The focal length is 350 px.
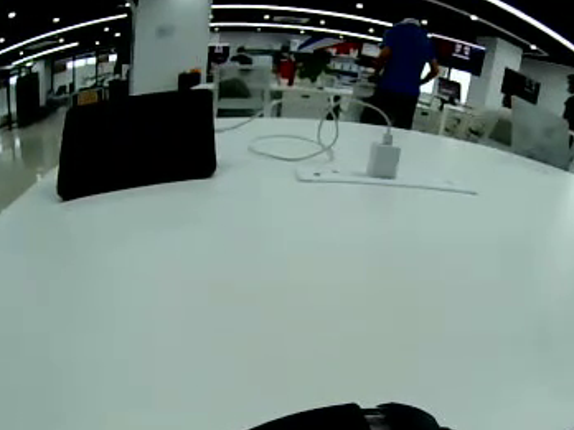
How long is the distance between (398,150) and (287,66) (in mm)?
3693

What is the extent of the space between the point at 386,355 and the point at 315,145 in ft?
1.797

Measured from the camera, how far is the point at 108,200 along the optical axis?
0.405 meters

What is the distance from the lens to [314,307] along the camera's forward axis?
0.755ft

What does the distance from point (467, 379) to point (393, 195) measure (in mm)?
315

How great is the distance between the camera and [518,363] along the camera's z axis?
18.0cm

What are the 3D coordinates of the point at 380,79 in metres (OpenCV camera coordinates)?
(0.737, -1.202, 2.812)

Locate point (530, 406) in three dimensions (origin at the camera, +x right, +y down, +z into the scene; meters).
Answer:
(0.142, 0.106, 0.146)

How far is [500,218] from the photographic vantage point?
432 millimetres

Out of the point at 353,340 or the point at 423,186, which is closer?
the point at 353,340

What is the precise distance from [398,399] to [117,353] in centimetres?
16.6

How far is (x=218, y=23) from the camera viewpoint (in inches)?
228.54

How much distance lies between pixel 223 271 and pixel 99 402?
0.139 metres

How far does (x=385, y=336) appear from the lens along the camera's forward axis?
20.5cm

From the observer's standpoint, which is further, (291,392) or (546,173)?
(546,173)

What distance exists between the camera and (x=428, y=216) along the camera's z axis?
0.399m

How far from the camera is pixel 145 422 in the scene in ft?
0.464

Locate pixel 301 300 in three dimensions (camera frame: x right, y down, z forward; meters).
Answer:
(0.009, 0.059, 0.236)

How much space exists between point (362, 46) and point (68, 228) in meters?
6.273

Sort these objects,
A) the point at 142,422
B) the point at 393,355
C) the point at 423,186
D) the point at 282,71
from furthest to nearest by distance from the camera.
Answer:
the point at 282,71 > the point at 423,186 > the point at 393,355 > the point at 142,422

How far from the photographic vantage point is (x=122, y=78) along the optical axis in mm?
4904

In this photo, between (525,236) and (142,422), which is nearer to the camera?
(142,422)

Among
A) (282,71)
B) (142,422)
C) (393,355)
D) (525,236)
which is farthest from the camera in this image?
(282,71)
